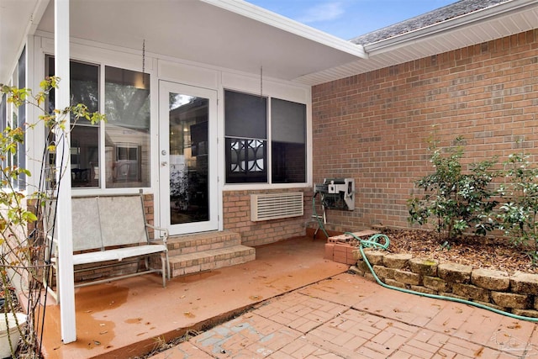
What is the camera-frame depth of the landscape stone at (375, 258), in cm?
384.4
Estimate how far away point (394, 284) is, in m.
3.586
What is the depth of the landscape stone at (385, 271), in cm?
369.7
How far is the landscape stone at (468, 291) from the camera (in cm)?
309.6
